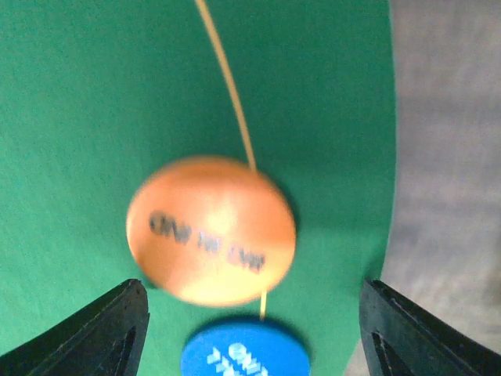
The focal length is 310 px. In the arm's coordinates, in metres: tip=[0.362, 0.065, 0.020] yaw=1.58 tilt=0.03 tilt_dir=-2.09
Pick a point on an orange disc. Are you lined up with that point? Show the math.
Orange disc: pixel (211, 229)
Going straight down, the gripper lands at: (254, 298)
Offset right in the image ≈ -0.012 m
Offset up in the image ≈ 0.025 m
Image right, in the arm's axes = (cos(yaw), sin(yaw)) = (cos(1.58), sin(1.58)) = (-0.009, 1.000)
Image up, in the arm's axes = (-sin(yaw), cos(yaw)) = (-1.000, -0.009)
Move = offset right * image right + offset up * image up = -0.012 * (-0.009, 1.000) + 0.025 * (-1.000, -0.009) = (-0.025, -0.012) m
Goal = tip + move = (0.362, 0.065) + (-0.025, -0.012) = (0.337, 0.053) m
Distance to move = sqrt((-0.025)^2 + (-0.012)^2) = 0.028 m
Lined up (within 0.02 m)? 0.028 >= 0.02, so no
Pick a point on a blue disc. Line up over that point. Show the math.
Blue disc: pixel (240, 348)
Going straight down, the gripper lands at: (254, 298)
Offset right in the image ≈ -0.004 m
Offset up in the image ≈ -0.026 m
Image right, in the arm's axes = (cos(yaw), sin(yaw)) = (cos(1.58), sin(1.58)) = (-0.009, 1.000)
Image up, in the arm's axes = (-sin(yaw), cos(yaw)) = (-1.000, -0.009)
Move = offset right * image right + offset up * image up = -0.004 * (-0.009, 1.000) + (-0.026) * (-1.000, -0.009) = (0.026, -0.004) m
Goal = tip + move = (0.362, 0.065) + (0.026, -0.004) = (0.388, 0.061) m
Distance to move = sqrt(0.026^2 + (-0.004)^2) = 0.026 m
Lined up before the move (within 0.02 m)? 0.026 >= 0.02, so no
